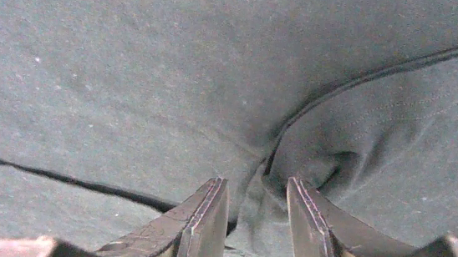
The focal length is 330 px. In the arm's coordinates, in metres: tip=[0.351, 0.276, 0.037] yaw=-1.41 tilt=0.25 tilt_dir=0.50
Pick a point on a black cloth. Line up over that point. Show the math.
Black cloth: pixel (160, 68)
Going straight down, the gripper lands at: (256, 146)
Offset right in the picture ≈ -0.044 m
Offset up in the picture ≈ 0.042 m
Picture right, in the arm's axes = (cos(yaw), sin(yaw)) = (cos(-1.41), sin(-1.41)) = (0.160, -0.987)
Picture up, in the arm's axes = (-sin(yaw), cos(yaw)) = (0.987, 0.160)
Move = offset right * picture right + offset up * picture up = -0.044 * (0.160, -0.987) + 0.042 * (0.987, 0.160) = (0.034, 0.050) m
Target = tip + move = (0.351, 0.276) + (0.034, 0.050) = (0.385, 0.326) m
Length of the move = sqrt(0.034^2 + 0.050^2) = 0.060 m
Lined up before moving (within 0.02 m)? 0.060 >= 0.02, so no
